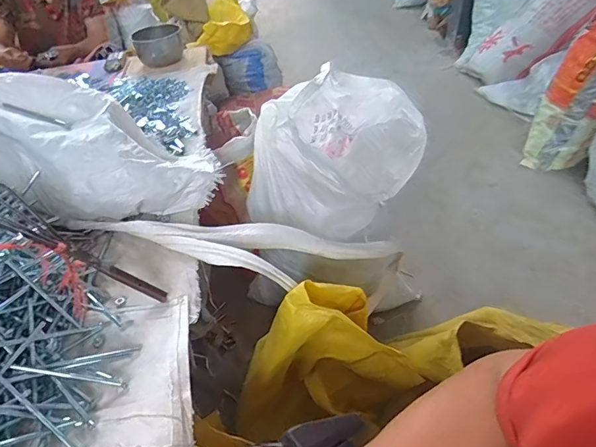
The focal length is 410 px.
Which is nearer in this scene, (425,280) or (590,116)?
(425,280)

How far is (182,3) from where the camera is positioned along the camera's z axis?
1.544 m

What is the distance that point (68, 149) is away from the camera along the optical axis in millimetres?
616

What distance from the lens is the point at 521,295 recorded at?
1.120 m

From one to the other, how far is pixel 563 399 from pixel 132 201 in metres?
0.614

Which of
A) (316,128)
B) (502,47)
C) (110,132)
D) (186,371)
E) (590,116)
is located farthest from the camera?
(502,47)

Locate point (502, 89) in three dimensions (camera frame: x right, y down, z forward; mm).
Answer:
(855, -569, 1791)

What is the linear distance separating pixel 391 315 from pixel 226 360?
43.9 centimetres

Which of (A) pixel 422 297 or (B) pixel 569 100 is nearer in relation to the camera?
(A) pixel 422 297

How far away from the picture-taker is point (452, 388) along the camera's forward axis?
0.376 m

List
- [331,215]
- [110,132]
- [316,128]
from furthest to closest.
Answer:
[316,128], [331,215], [110,132]

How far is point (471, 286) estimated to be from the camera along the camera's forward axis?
1.159 metres

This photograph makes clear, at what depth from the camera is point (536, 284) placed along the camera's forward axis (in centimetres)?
112.3

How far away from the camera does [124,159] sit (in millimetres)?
647

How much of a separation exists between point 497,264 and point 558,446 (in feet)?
3.220

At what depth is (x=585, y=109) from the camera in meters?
1.302

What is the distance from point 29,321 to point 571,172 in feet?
4.956

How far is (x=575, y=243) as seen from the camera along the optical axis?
1247 millimetres

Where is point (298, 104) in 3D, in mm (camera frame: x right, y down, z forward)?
(-2, -221, 757)

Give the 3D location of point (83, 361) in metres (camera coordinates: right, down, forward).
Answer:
(-0.273, 0.176, 0.501)

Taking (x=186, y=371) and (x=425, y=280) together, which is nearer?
(x=186, y=371)

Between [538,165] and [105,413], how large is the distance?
57.80 inches

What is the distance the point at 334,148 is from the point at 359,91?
14.5 centimetres
